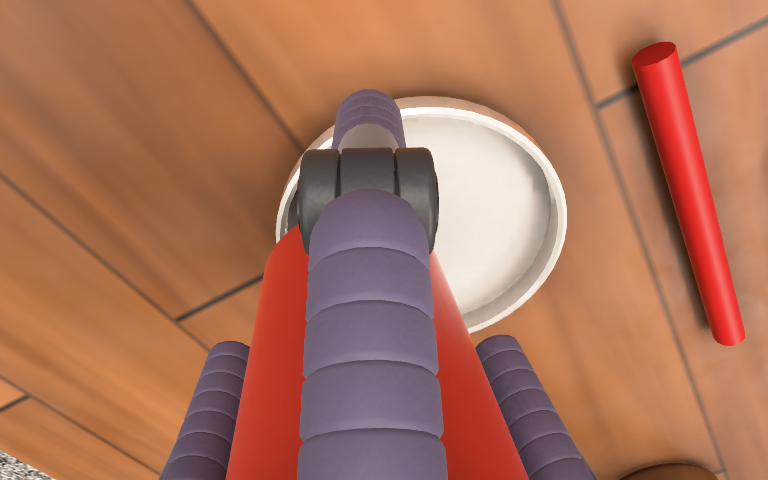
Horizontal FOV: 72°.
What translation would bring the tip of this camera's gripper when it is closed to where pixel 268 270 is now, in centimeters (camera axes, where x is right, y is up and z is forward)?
(-3.0, 0.8, 1.8)

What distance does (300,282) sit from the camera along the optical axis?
0.424 feet

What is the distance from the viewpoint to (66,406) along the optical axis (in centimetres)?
25.0

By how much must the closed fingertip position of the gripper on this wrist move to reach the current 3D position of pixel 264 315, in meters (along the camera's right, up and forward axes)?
(-0.027, -0.002, 0.000)

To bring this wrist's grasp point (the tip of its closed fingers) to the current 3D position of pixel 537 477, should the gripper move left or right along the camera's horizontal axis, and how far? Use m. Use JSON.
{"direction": "right", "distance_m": 0.036}

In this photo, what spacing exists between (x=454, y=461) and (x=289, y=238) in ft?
0.273

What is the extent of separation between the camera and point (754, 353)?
0.805ft

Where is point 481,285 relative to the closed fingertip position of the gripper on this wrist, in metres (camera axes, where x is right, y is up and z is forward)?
(0.041, -0.002, 0.077)

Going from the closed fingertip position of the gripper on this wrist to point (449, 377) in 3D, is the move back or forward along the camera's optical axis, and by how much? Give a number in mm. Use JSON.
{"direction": "back", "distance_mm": 27}

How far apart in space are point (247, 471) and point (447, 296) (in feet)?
0.211

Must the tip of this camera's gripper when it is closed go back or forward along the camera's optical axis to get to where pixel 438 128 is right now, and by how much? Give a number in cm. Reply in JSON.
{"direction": "forward", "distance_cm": 3.7}

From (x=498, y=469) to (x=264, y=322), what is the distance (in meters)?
0.065

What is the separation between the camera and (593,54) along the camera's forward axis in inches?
6.28

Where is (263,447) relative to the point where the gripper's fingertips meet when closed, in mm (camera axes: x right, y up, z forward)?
(-19, -21, -37)

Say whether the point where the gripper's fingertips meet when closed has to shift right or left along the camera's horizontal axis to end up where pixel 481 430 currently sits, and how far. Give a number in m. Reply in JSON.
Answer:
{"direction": "right", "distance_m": 0.021}

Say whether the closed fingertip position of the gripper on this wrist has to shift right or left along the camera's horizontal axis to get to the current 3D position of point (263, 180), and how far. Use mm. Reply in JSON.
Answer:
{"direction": "left", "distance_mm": 39}

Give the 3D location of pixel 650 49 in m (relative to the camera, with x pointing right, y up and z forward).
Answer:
(0.079, 0.057, 0.157)

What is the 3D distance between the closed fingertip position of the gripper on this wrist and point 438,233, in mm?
69

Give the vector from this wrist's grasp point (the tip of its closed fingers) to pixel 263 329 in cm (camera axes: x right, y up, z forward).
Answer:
(-2.6, -0.5, -0.5)

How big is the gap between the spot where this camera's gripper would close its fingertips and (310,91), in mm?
73
